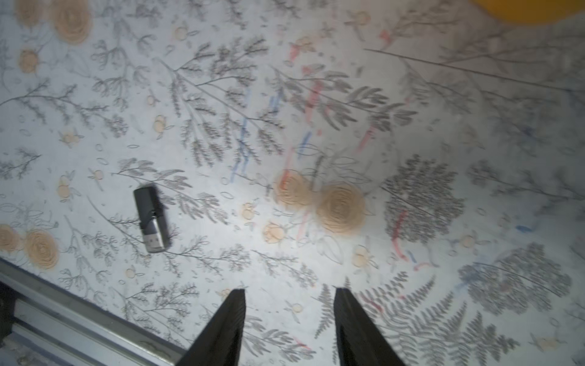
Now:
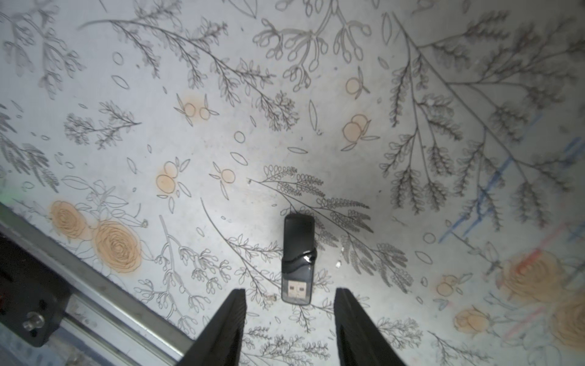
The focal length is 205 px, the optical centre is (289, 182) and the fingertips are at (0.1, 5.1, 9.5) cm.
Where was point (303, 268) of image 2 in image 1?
[151, 222]
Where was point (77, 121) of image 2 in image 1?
[3, 164]
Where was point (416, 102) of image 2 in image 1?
[185, 100]
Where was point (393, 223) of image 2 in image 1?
[201, 177]
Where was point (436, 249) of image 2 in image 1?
[231, 187]
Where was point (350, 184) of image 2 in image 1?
[168, 158]
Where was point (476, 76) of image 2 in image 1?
[209, 78]
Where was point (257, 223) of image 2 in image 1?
[124, 202]
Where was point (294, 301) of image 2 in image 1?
[155, 250]
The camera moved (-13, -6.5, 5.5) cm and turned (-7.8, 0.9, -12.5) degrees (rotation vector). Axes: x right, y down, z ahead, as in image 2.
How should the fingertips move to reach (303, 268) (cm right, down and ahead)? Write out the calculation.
In image 1: (151, 222)
Lens distortion: small
With the camera's turn undone = (151, 222) rotated by (7.8, -0.9, 12.5) degrees = (145, 163)
Shift in x = 145 - 303 = -158 px
Pixels from centre = 145 - 289 = -144 px
Depth = (focal length * move right - pixels from centre * move ahead) / shift = (205 * (-13) - (-144) * 5.5) / (-158) = (-2665 - (-792)) / (-158) = -1873 / (-158) = 11.9 cm
Right of the camera ~ 0.8 cm
Down from the camera ~ 4.6 cm
Offset = (right, down, depth) - fingertips = (0.8, 4.6, 11.9) - (0.1, 5.1, 9.5) = (0.7, -0.5, 2.4) cm
Between the fingers? no
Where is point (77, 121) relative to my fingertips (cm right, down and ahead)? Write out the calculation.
In image 1: (3, 164)
Lens distortion: small
With the camera's turn undone = (3, 164) rotated by (7.8, -0.9, 12.5) degrees = (-5, 68)
Shift in x = -5 - 77 = -82 px
Pixels from centre = -5 - 289 = -294 px
Depth = (focal length * move right - pixels from centre * move ahead) / shift = (205 * (-13) - (-294) * 5.5) / (-82) = (-2665 - (-1617)) / (-82) = -1048 / (-82) = 12.8 cm
Right of the camera ~ -13.3 cm
Down from the camera ~ -3.6 cm
Offset = (right, down, depth) - fingertips = (-13.3, -3.6, 12.8) - (0.1, 5.1, 9.5) = (-13.4, -8.7, 3.3) cm
Between the fingers? no
